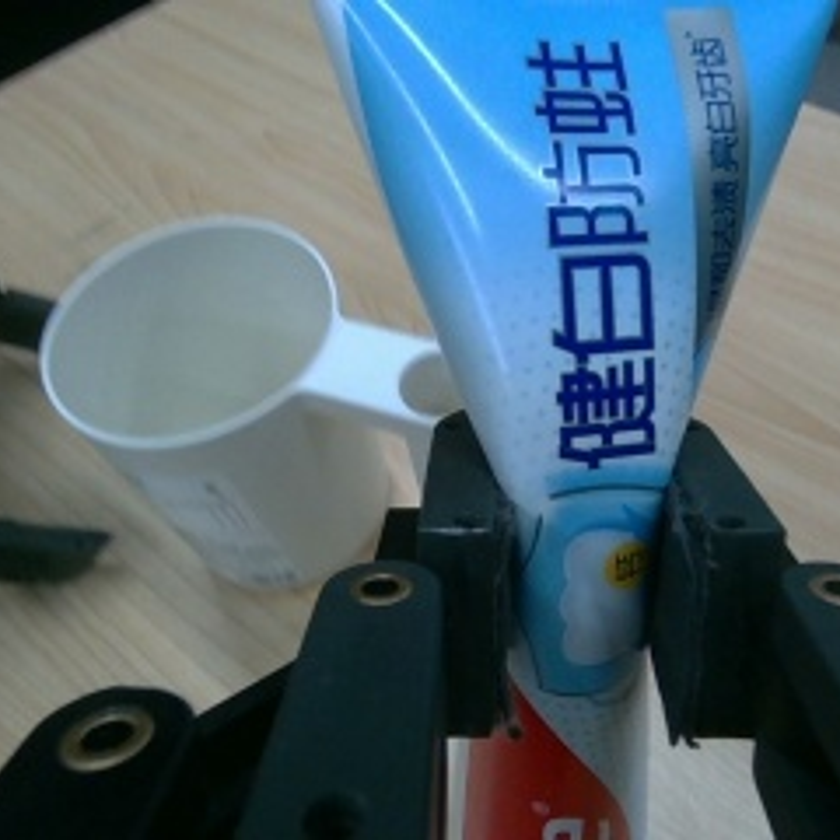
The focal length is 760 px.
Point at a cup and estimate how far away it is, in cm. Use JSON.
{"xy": [229, 390], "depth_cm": 24.6}
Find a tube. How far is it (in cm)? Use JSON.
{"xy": [575, 124], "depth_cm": 7.2}
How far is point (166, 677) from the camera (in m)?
0.240
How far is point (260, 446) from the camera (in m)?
0.177
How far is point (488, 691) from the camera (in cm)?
7.9
